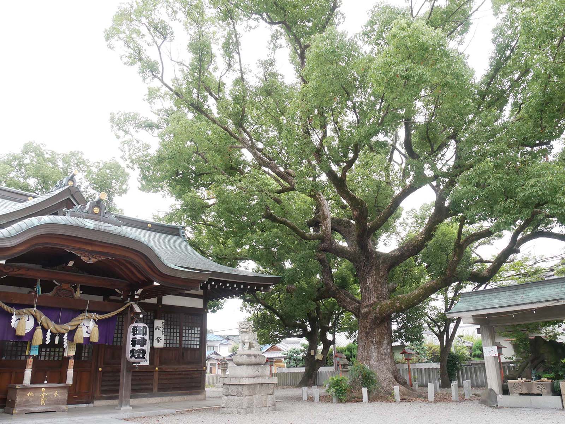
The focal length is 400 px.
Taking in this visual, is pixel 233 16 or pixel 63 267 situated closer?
pixel 63 267

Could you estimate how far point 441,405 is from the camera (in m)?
10.2

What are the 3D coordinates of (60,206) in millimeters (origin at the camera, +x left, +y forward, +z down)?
(5603, 10109, -129)

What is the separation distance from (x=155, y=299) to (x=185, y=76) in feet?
25.9

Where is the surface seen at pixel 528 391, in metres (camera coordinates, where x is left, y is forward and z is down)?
(-5.75, 9.37, 4.19)

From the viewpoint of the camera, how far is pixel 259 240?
43.6 ft

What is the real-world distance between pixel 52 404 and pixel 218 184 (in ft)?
24.6

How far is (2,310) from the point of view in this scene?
7812 mm

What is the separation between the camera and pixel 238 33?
13844 mm

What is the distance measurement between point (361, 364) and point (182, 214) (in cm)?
847

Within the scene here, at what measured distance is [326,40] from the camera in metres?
10.4

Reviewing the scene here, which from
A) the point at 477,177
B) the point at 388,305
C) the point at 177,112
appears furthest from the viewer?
the point at 177,112

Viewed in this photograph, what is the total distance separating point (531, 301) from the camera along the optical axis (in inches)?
361

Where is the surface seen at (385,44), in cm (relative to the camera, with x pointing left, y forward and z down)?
(-270, 1048, -438)

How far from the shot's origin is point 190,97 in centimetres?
1419

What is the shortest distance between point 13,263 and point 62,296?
117 cm

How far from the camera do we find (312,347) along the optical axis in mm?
18984

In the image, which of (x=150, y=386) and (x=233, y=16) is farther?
(x=233, y=16)

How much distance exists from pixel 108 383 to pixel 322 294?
744 cm

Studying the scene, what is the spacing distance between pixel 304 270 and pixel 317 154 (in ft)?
12.2

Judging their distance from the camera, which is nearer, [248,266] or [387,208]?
[387,208]

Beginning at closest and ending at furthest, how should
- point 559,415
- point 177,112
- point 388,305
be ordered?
point 559,415 → point 388,305 → point 177,112

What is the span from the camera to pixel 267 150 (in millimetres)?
14672
